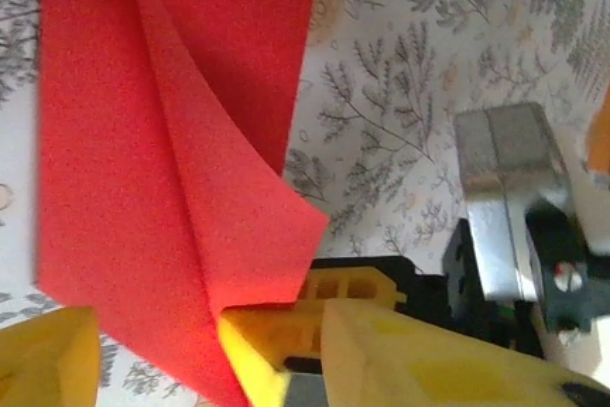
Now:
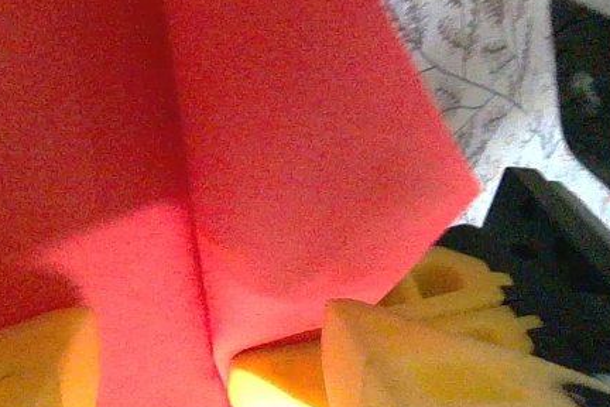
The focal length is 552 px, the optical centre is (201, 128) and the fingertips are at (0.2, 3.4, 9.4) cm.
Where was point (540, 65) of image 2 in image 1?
[441, 128]
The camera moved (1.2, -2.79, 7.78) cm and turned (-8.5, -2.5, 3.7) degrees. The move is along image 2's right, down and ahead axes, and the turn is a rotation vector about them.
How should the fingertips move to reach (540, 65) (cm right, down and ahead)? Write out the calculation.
In image 1: (441, 128)
Lens distortion: small
Corrected for the turn = (441, 128) rotated by (8.5, 2.5, -3.7) degrees = (470, 28)
Parallax in x = 470 − 540 = -70 px
Pixels from centre = 470 − 201 = 269 px
Depth = (focal length × move right − pixels from centre × move ahead) / parallax = (552 × 1.2 − 269 × 7.78) / (-70) = (662.4 − 2092.82) / (-70) = -1430.42 / (-70) = 20.4 cm
Right of the camera ≈ 12.7 cm
Down from the camera ≈ -2.3 cm
Offset = (right, down, depth) − fingertips = (12.7, -2.3, 20.4) − (0.2, 3.4, 9.4) = (12.5, -5.7, 11.0) cm
If I closed now, would that point be between the fingertips? no
